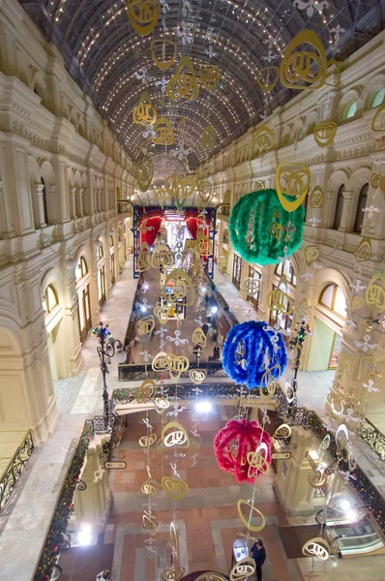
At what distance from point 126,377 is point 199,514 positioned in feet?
15.9

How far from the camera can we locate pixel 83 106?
13273 millimetres

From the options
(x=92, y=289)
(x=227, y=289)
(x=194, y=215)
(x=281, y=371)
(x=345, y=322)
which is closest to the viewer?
(x=281, y=371)

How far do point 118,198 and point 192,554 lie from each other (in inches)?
855

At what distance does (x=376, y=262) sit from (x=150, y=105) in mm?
6257

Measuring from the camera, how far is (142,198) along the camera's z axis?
606 inches

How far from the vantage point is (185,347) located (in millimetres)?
15570

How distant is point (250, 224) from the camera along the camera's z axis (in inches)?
224

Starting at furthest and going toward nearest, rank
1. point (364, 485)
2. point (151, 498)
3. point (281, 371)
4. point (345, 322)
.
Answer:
1. point (151, 498)
2. point (345, 322)
3. point (364, 485)
4. point (281, 371)

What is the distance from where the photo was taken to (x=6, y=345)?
25.4ft

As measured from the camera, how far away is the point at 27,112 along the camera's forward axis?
24.4 feet

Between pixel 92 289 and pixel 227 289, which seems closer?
pixel 92 289

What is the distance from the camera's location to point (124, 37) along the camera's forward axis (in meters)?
13.6

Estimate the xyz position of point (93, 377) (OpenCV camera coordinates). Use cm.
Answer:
(-342, 299, 1154)

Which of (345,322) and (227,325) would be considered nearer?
(345,322)

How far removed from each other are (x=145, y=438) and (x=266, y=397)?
3103mm

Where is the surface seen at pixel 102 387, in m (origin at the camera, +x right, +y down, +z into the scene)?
(-2.95, 3.18, 10.92)

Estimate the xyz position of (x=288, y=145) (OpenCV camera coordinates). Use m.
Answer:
(3.54, -5.32, 12.30)

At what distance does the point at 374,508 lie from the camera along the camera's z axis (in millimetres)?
7059

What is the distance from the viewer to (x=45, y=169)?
934cm

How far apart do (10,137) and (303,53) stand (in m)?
5.67

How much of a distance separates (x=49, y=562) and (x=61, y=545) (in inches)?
13.8

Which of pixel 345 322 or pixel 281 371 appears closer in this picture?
pixel 281 371
